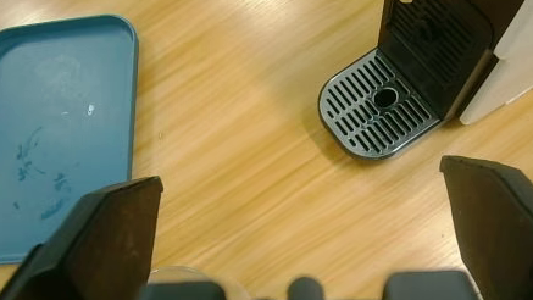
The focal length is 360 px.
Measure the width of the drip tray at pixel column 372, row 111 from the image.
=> 0.074m.
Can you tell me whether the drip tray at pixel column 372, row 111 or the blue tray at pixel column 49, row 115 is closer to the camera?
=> The drip tray.
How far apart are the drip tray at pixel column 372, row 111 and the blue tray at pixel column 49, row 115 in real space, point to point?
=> 0.305m.
